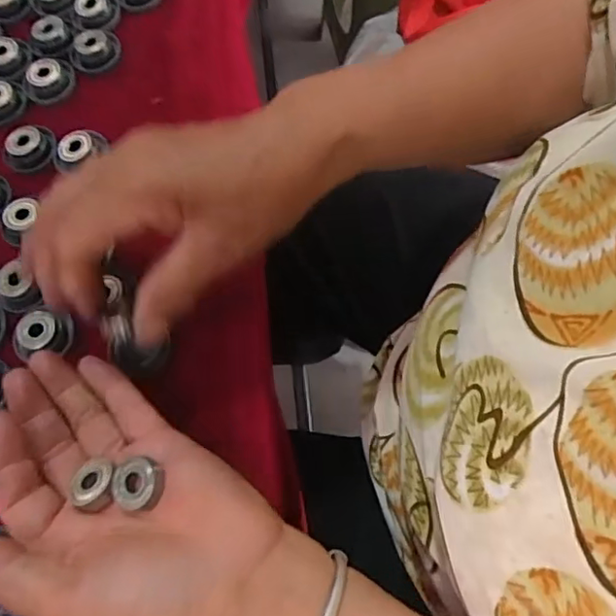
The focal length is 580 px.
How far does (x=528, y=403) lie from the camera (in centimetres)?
22.1

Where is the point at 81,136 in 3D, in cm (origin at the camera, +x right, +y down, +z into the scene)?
(-14.1, -10.6, 35.5)

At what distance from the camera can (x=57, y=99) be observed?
37.5 centimetres

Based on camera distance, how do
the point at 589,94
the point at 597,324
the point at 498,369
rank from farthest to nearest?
the point at 589,94 → the point at 498,369 → the point at 597,324

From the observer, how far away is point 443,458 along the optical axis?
0.251 m

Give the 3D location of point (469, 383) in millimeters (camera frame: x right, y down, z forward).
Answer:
(70, 32, 251)

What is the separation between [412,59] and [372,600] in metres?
0.236

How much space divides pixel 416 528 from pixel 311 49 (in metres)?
1.283

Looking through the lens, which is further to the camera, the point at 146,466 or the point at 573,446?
the point at 146,466

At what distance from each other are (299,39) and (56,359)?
4.100ft

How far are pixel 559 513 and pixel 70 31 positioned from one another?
16.05 inches

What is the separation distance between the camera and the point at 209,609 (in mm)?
202

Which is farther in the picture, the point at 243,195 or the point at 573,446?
the point at 243,195

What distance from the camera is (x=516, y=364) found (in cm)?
23.1

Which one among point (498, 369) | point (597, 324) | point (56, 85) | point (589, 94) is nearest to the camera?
point (597, 324)

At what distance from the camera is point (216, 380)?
31.4 centimetres

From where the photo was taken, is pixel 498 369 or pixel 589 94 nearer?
pixel 498 369

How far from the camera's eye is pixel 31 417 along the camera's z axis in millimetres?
268

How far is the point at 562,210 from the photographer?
237mm

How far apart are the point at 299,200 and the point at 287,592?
15.7 centimetres

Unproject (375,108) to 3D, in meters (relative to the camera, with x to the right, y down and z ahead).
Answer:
(0.030, -0.088, 0.254)

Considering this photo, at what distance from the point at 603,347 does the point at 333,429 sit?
90.7 centimetres

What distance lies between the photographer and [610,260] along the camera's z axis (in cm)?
21.6
